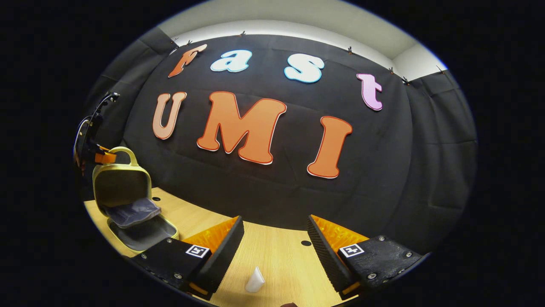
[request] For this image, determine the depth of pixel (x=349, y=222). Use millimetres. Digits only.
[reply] 611
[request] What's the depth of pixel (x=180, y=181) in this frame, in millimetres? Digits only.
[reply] 612
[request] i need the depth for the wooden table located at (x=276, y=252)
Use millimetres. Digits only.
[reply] 445
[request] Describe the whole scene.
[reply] A fisheye view shows a gripper with two dark and orange jaws over a light wooden table. An open yellowish container with a handle stands on the left, and a small white object lies between the jaws. Behind the table, a black curtain carries colourful letters spelling "Fast UMI".
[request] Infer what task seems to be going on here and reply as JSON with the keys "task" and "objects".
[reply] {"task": "possibly putting the small white object into the open yellowish container, or handling the container's lid", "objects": ["small white object", "open yellowish container"]}
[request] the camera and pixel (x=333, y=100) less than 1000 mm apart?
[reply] yes
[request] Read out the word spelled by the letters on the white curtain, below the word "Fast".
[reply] The letters spell "UMI", but the curtain they're on is black, not white.
